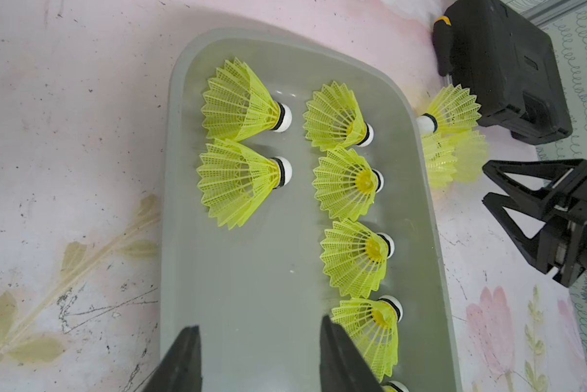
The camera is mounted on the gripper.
Question: How far must the jaws travel forward to reach the level of the shuttlecock at (241, 176)?
(a) 67 mm
(b) 100 mm
(c) 149 mm
Answer: c

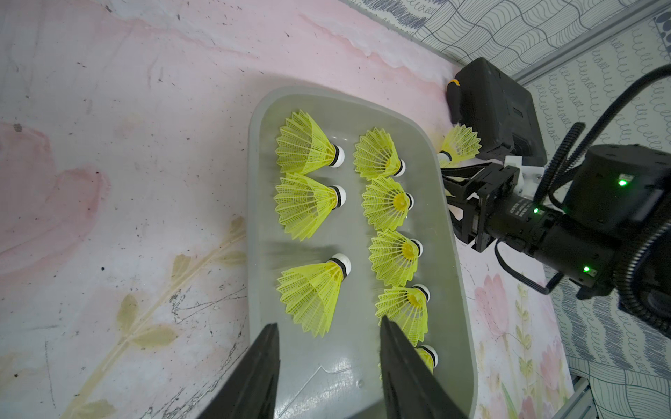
Question: How far must the jaws travel forward to reach the level of the corner shuttlecock at (376, 157)?
(a) 243 mm
(b) 128 mm
(c) 35 mm
(d) 67 mm
Answer: a

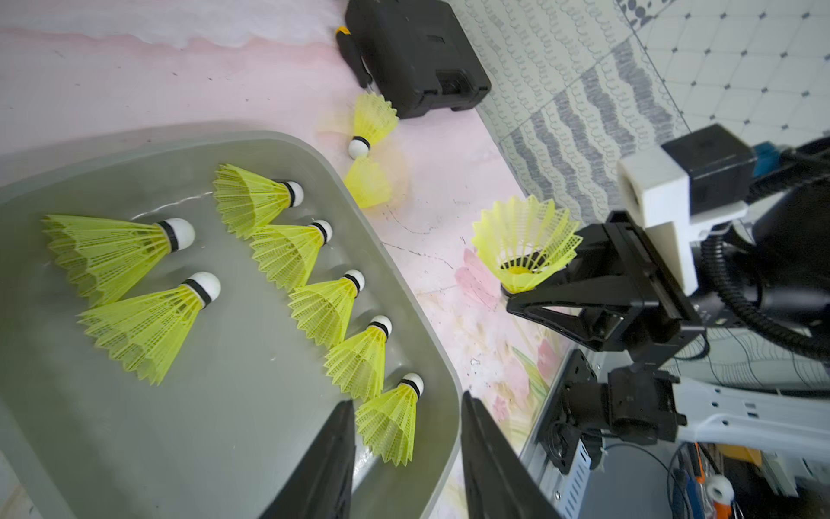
Question: How far must the jaws travel forward to reach the level of the shuttlecock at (108, 253)?
(a) 111 mm
(b) 164 mm
Answer: a

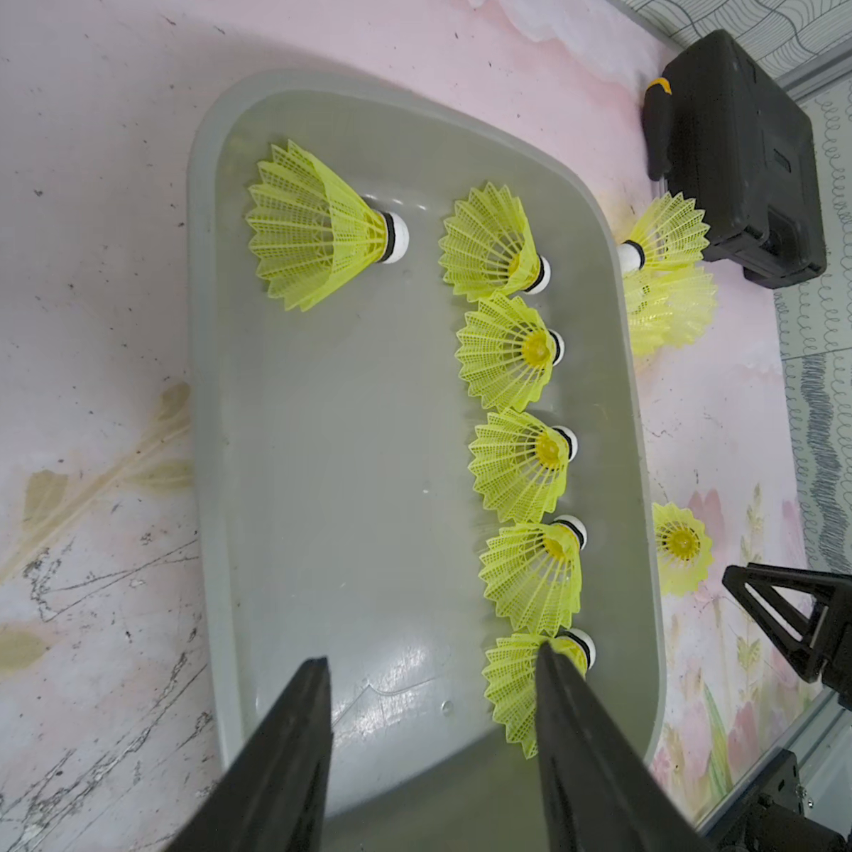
Question: How far must the jaws travel forward to reach the level of the shuttlecock at (324, 235)?
(a) 156 mm
(b) 87 mm
Answer: a

